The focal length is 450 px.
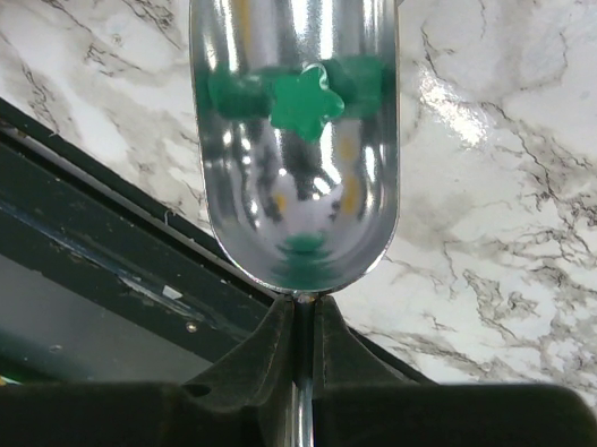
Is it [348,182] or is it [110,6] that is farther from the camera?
[110,6]

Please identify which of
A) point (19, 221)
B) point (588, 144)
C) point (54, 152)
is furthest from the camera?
point (19, 221)

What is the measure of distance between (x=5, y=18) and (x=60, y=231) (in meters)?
0.163

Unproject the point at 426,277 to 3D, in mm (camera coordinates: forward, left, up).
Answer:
(313, -92, -39)

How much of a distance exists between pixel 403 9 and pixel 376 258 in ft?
0.417

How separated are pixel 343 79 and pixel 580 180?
0.188 meters

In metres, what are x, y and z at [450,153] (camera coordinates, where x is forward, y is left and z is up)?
(0.241, -0.084, 0.039)

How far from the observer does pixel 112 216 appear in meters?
0.333

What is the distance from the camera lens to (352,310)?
35.5 cm

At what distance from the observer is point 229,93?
12.1 cm

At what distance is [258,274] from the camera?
131 millimetres

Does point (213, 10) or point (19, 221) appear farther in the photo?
point (19, 221)

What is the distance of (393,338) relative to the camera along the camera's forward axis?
0.373 metres

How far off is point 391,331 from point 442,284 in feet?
0.240

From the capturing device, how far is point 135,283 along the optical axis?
38.0cm

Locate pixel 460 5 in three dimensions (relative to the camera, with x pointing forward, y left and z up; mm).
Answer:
(192, -70, 95)

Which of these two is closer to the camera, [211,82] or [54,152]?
[211,82]

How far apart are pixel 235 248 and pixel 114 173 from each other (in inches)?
8.04

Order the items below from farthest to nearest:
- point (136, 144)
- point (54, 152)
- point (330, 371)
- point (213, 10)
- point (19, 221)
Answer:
point (19, 221) → point (54, 152) → point (136, 144) → point (213, 10) → point (330, 371)

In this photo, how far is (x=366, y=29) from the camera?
0.375ft

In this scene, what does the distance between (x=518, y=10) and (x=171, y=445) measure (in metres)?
0.216

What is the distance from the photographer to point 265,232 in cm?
12.7

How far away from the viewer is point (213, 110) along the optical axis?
123 millimetres
